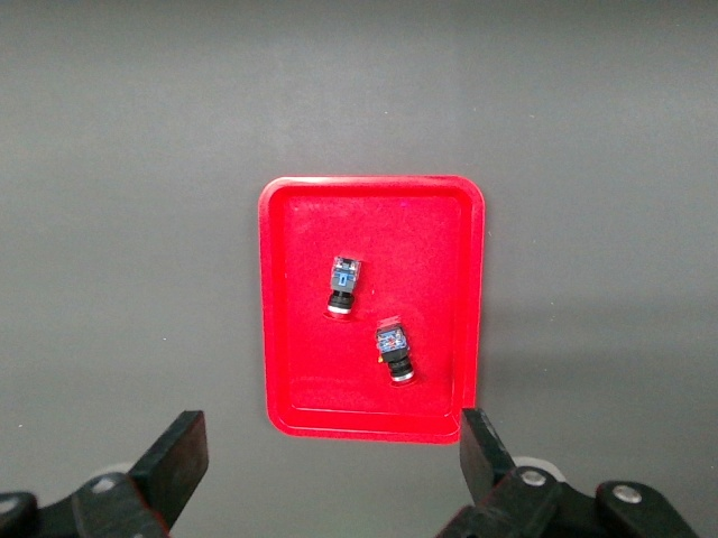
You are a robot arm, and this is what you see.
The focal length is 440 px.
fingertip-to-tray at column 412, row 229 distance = 39.5 cm.
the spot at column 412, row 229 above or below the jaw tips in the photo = Above.
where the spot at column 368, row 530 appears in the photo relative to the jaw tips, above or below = Below.
